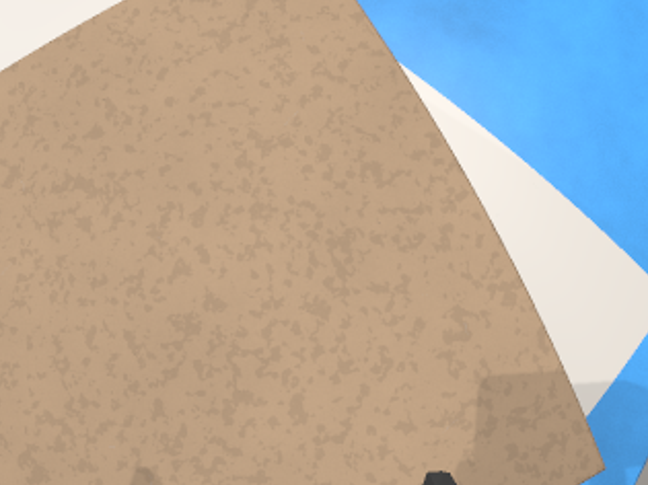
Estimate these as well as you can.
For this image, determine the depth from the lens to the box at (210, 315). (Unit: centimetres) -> Roughly 18.1 centimetres.
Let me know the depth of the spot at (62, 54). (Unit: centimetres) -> Somewhere near 19.6 centimetres.
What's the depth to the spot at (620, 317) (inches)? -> I'd say 10.5 inches.
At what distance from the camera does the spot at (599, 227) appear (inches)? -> Estimated at 10.8 inches.
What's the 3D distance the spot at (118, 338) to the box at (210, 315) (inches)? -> 1.1 inches
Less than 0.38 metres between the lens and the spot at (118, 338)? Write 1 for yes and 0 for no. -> 1
